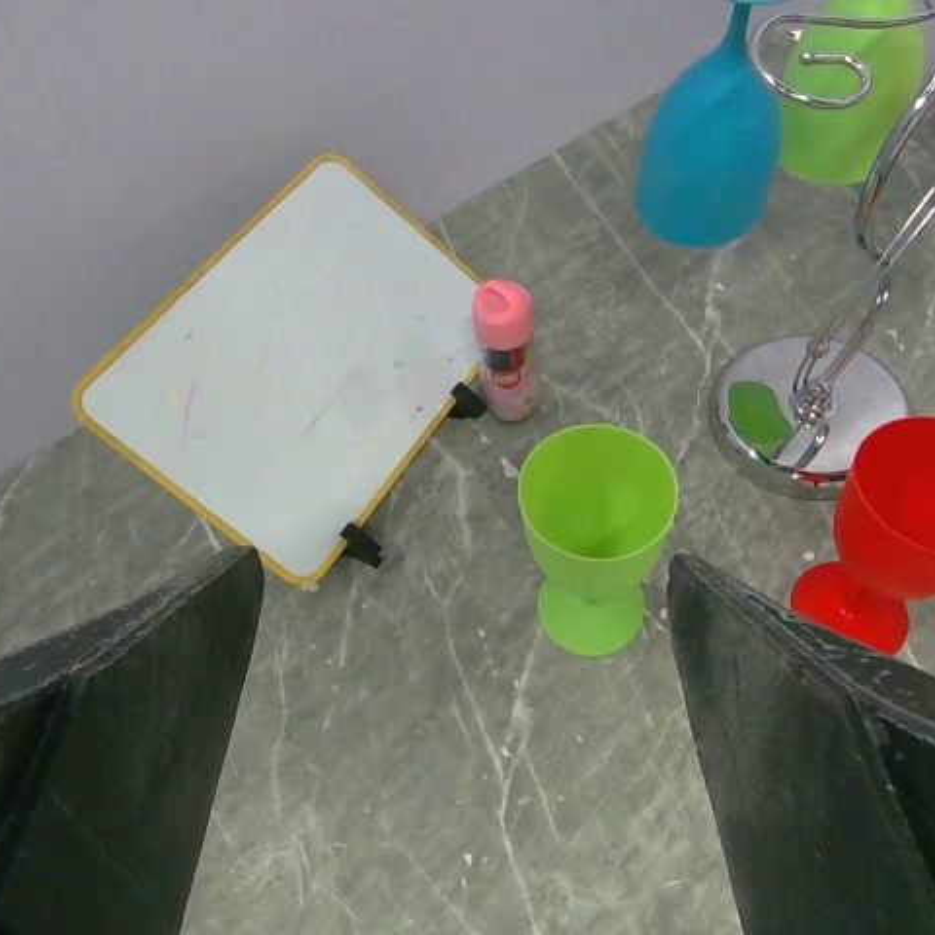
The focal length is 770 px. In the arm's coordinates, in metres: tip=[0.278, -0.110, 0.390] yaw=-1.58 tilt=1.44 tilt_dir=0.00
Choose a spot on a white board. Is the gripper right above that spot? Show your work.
White board: pixel (283, 388)
Spot straight below the gripper: (548, 834)
Error right in the picture ≈ -0.180 m
Error up in the picture ≈ 0.293 m
Picture right, in the arm's axes = (cos(yaw), sin(yaw)) = (cos(-1.58), sin(-1.58)) = (-0.009, -1.000)
Picture up, in the arm's axes = (-sin(yaw), cos(yaw)) = (1.000, -0.009)
Move = error right × picture right + error up × picture up = -0.180 × (-0.009, -1.000) + 0.293 × (1.000, -0.009) = (0.295, 0.177) m
New position = tip + move = (0.278, -0.110) + (0.295, 0.177) = (0.573, 0.067) m
Distance to move = √(0.295² + 0.177²) = 0.344 m
Lined up (within 0.02 m)? 0.344 ≥ 0.02, so no
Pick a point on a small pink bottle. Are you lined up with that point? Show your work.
Small pink bottle: pixel (503, 302)
Spot straight below the gripper: (548, 834)
Error right in the picture ≈ -0.011 m
Error up in the picture ≈ 0.317 m
Picture right, in the arm's axes = (cos(yaw), sin(yaw)) = (cos(-1.58), sin(-1.58)) = (-0.009, -1.000)
Picture up, in the arm's axes = (-sin(yaw), cos(yaw)) = (1.000, -0.009)
Move = error right × picture right + error up × picture up = -0.011 × (-0.009, -1.000) + 0.317 × (1.000, -0.009) = (0.317, 0.008) m
New position = tip + move = (0.278, -0.110) + (0.317, 0.008) = (0.595, -0.102) m
Distance to move = √(0.317² + 0.008²) = 0.317 m
Lined up (within 0.02 m)? 0.317 ≥ 0.02, so no
